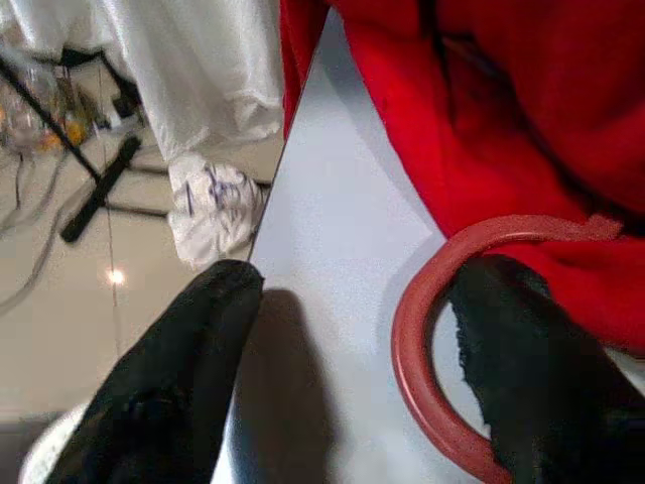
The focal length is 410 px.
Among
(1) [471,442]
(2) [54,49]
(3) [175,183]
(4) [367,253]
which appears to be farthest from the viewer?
(3) [175,183]

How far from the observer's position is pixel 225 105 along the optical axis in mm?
730

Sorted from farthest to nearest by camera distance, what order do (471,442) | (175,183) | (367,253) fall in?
(175,183), (367,253), (471,442)

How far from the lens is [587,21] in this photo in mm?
71

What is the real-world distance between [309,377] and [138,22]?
613 millimetres

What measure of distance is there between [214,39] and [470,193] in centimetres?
64.8

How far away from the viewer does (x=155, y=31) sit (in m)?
0.574

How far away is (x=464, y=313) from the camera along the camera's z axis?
0.296 feet

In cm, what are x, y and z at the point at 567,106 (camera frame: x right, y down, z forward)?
(5.5, -2.9, 8.9)

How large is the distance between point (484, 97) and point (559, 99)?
0.139 feet

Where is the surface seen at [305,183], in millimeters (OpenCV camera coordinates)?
(-5, -17, 127)

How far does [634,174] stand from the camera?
0.088 metres

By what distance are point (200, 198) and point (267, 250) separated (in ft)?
3.324

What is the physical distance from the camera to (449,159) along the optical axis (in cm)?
11.7

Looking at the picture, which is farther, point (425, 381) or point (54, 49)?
point (54, 49)

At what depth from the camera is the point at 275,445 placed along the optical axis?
0.090 metres

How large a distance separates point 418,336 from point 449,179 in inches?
1.83

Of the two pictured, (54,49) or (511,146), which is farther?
(54,49)

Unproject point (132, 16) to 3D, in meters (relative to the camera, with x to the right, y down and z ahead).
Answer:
(-0.257, -0.296, 0.541)

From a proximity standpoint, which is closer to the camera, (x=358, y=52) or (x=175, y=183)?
(x=358, y=52)

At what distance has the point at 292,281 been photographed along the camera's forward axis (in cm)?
11.0

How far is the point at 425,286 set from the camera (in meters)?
0.100

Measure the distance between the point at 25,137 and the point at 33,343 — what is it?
24.34 inches
